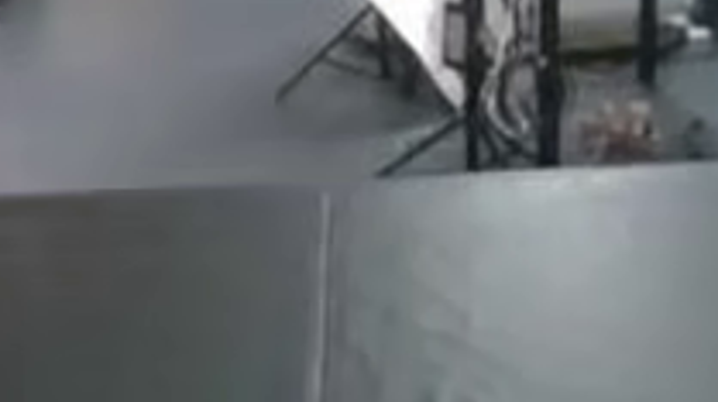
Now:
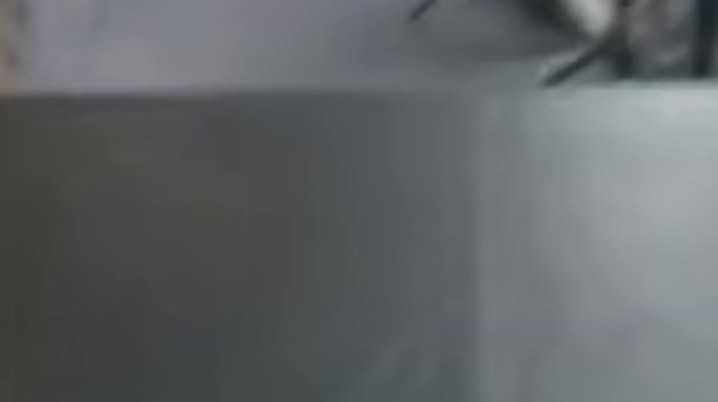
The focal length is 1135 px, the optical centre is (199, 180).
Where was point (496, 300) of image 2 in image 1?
[324, 386]
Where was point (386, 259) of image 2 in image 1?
[225, 351]
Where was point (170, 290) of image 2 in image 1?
[22, 391]
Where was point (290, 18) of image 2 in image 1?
[161, 99]
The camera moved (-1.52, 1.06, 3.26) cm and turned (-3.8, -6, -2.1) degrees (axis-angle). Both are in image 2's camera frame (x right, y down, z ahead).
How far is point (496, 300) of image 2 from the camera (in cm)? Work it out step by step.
Match in image 1: (324, 386)
Lens distortion: small
Without the rotation = (324, 386) rotated by (3.8, 6, 2.1) degrees = (438, 318)
Parallax in x = 438 - 496 = -58 px
Pixels from centre = 438 - 199 = 239 px
Depth = (focal length * move right - pixels from centre * move ahead) / parallax = (1135 * (-1.52) - 239 * 3.26) / (-58) = (-1725.2 - 779.14) / (-58) = -2504.34 / (-58) = 43.2 cm
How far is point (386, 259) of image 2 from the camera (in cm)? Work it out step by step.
Match in image 1: (225, 351)
Lens distortion: small
Without the rotation = (225, 351) rotated by (3.8, 6, 2.1) degrees = (339, 279)
Parallax in x = 339 - 386 = -47 px
Pixels from centre = 339 - 199 = 140 px
Depth = (focal length * move right - pixels from centre * move ahead) / parallax = (1135 * (-1.52) - 140 * 3.26) / (-47) = (-1725.2 - 456.4) / (-47) = -2181.6 / (-47) = 46.4 cm
